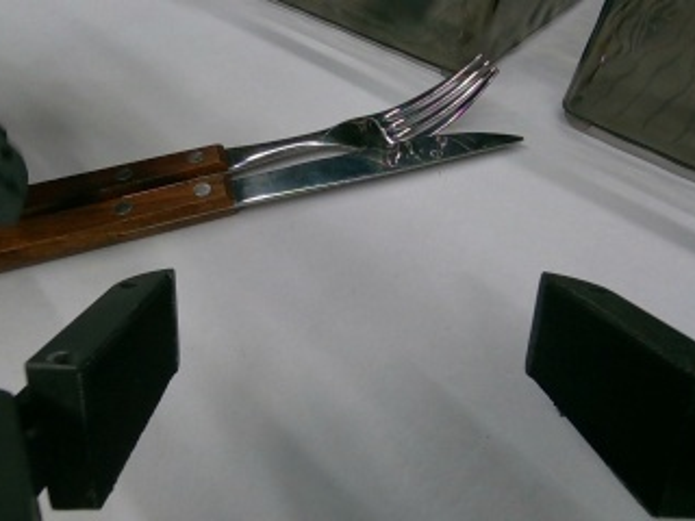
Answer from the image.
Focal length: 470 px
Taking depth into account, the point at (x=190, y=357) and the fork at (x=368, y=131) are 10.6 cm apart.
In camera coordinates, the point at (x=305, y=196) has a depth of 16.7 cm.
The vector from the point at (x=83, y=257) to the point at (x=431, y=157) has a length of 12.6 cm.
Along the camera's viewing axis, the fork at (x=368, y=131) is 18.1 cm out.
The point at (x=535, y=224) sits 15.8 cm from the camera.
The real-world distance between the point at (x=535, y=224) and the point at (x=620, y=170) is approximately 4.3 cm.
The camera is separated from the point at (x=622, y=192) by 16.7 cm.
